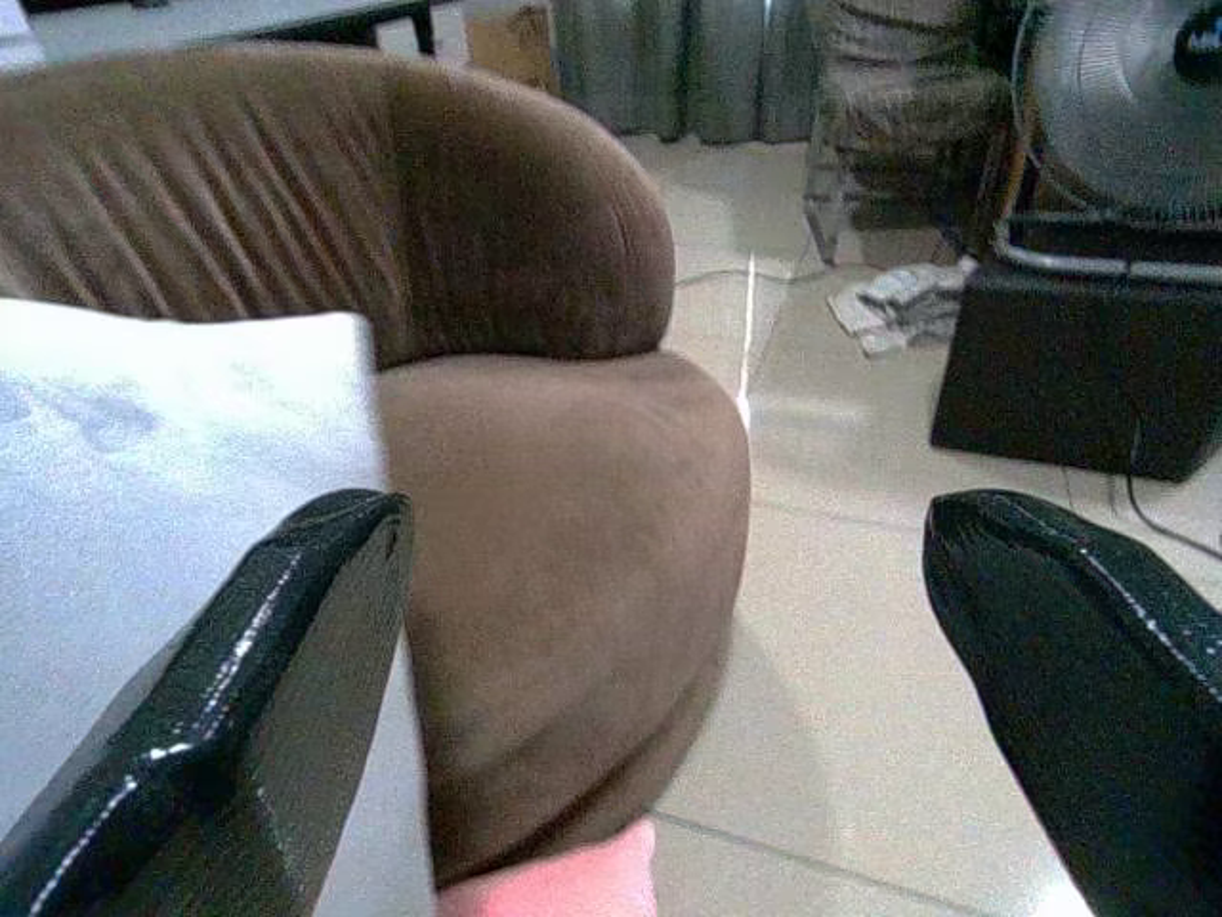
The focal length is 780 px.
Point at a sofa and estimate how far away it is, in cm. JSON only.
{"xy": [552, 499], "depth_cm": 65.8}
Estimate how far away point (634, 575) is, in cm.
62.1
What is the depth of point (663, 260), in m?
0.869
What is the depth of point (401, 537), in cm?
10.1
